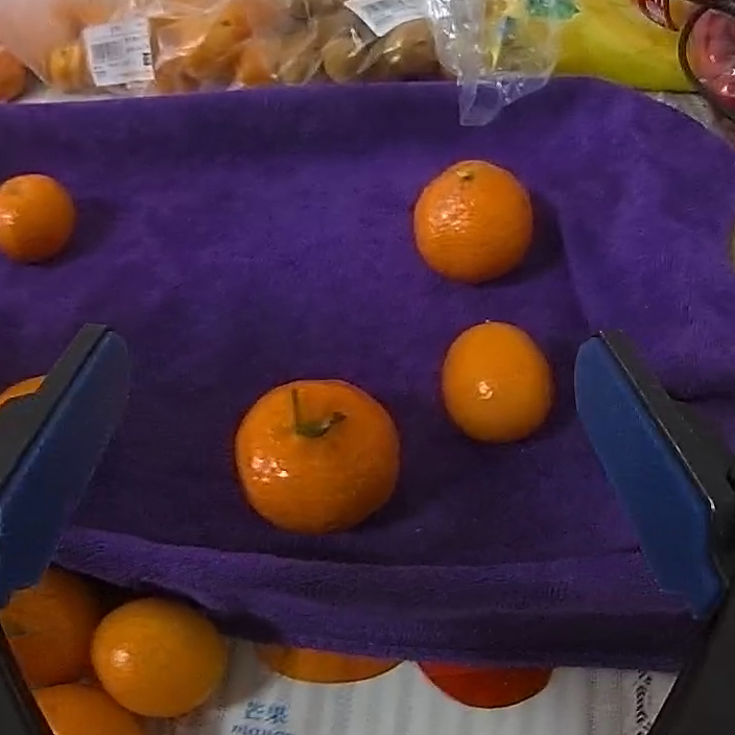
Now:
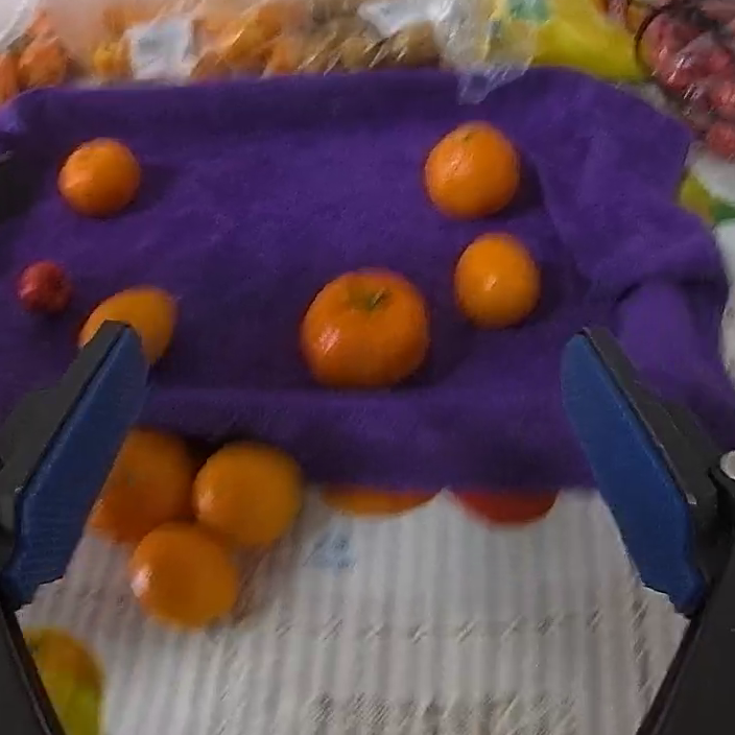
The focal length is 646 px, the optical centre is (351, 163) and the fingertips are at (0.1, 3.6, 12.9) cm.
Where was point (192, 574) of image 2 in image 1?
out of view
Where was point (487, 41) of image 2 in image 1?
[497, 44]
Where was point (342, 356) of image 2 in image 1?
[281, 496]
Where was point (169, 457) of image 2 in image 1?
[74, 609]
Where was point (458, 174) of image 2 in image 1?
[455, 225]
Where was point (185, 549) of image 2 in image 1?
[86, 715]
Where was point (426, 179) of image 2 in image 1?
[415, 227]
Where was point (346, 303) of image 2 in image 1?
[288, 427]
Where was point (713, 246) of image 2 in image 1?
out of view
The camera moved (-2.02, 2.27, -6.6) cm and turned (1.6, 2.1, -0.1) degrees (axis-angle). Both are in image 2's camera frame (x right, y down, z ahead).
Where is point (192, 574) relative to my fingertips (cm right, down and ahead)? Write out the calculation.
Same point in image 1: out of view, so can't triangulate
Depth ≈ 15.5 cm
Right of the camera ≈ -4.6 cm
Down from the camera ≈ 11.9 cm
Offset = (right, down, depth) - fingertips = (-4.6, 11.9, 15.5) - (0.1, 3.6, 12.9) = (-4.7, 8.3, 2.6) cm
Would the fingertips close on that exact spot? no
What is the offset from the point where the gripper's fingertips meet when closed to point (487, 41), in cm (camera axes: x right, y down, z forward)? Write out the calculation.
Same point in image 1: (497, 44)
Lens distortion: small
Without the rotation = (497, 44) rotated by (-1.6, -2.1, 0.1) degrees = (472, 64)
Shift in y = 64 - 41 = 23 px
Pixels from centre = 64 - 163 = -99 px
Depth = (focal length × move down - pixels from centre × move ahead) / shift = (646 × 2.27 - (-99) × (-6.6)) / 23 = (1466.42 - 653.4) / 23 = 813.02 / 23 = 35.3 cm
Right of the camera ≈ 7.7 cm
Down from the camera ≈ -6.9 cm
Offset = (right, down, depth) - fingertips = (7.7, -6.9, 35.3) - (0.1, 3.6, 12.9) = (7.6, -10.5, 22.4) cm
Would the fingertips close on that exact spot? no
